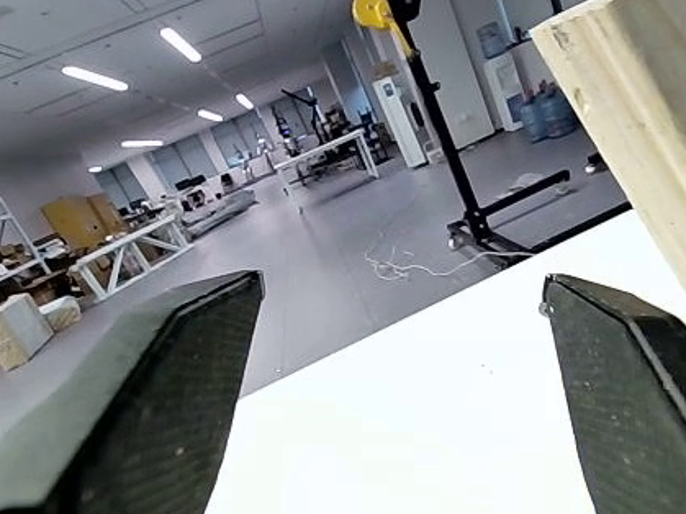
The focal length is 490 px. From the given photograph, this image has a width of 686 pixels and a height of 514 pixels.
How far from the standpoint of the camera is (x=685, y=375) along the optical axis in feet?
0.183

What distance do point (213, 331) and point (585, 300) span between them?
0.060 m

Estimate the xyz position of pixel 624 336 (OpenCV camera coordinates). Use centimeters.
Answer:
(3.9, 1.1, 6.4)

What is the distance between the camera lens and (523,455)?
30.6cm

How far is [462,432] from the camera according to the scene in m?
0.352

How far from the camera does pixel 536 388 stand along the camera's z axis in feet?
1.165

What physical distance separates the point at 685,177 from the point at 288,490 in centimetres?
36.6

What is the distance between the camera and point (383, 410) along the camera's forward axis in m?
0.423

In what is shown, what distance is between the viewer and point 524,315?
45.0 centimetres

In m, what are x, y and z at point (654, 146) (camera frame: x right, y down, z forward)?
(0.072, -0.026, 0.105)

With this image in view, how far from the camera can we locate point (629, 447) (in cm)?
6.3

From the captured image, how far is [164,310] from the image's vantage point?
0.249ft

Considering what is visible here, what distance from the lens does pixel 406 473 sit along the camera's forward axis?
34.3 centimetres

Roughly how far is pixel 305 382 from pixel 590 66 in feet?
1.529

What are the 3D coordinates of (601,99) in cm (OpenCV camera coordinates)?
(6.3, -3.9, 11.3)

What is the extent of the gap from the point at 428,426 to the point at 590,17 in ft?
1.083

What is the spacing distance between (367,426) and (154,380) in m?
0.370

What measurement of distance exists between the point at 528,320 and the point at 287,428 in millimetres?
242
